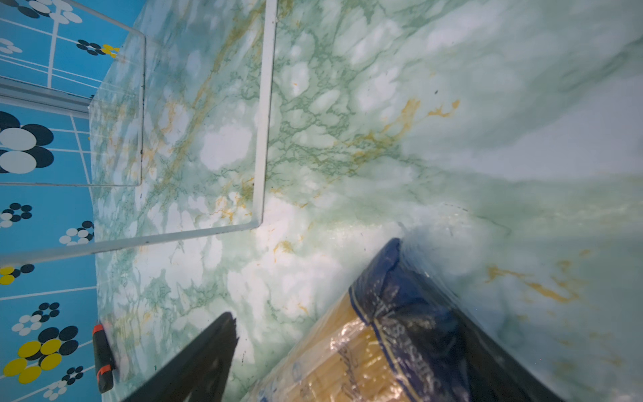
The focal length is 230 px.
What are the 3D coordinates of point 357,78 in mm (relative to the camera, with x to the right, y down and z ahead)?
(11, -64, 131)

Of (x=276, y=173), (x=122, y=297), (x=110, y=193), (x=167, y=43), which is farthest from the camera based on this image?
(x=110, y=193)

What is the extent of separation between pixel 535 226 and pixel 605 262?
0.070 feet

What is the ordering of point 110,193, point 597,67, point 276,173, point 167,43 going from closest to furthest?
point 597,67, point 276,173, point 167,43, point 110,193

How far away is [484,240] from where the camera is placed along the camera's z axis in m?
0.097

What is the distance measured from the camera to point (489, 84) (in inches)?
3.77

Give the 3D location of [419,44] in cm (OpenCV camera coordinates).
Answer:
(4.0, -7.0, 11.2)

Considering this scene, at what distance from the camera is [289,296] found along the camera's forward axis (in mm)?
162

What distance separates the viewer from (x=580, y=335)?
81 millimetres

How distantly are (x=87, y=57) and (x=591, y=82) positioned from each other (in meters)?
0.739

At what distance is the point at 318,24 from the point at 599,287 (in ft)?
0.604

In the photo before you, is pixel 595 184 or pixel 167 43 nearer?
pixel 595 184

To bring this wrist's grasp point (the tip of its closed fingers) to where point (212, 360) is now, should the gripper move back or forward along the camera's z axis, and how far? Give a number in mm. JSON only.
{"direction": "back", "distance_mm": 18}

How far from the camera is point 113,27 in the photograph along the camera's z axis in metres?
0.400

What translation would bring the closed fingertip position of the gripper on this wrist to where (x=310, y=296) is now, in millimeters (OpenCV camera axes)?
(-18, 14, 57)

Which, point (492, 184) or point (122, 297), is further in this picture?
point (122, 297)

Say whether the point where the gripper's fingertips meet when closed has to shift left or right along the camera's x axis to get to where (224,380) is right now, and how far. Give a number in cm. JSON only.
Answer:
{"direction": "left", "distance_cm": 4.3}

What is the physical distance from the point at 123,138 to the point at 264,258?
39.6cm

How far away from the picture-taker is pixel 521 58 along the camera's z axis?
0.090 meters

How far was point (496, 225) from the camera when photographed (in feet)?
0.310

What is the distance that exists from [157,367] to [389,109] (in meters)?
0.420

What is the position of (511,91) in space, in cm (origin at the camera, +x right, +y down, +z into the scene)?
(7.0, -4.0, 9.2)

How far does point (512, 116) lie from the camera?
9.2 centimetres

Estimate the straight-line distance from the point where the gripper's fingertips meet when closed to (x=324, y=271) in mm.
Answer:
52

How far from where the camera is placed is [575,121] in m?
0.082

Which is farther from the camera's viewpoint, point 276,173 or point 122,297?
point 122,297

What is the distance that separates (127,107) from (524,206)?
527mm
